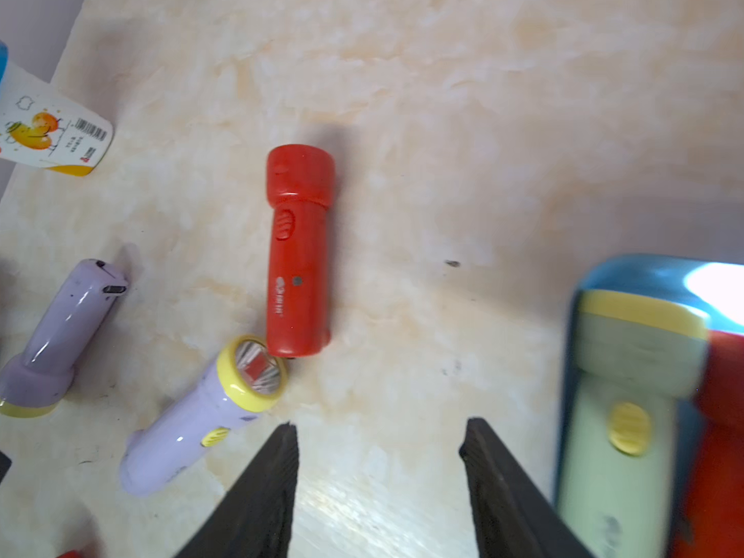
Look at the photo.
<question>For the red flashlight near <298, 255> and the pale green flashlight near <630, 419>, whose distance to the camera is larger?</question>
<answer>red flashlight</answer>
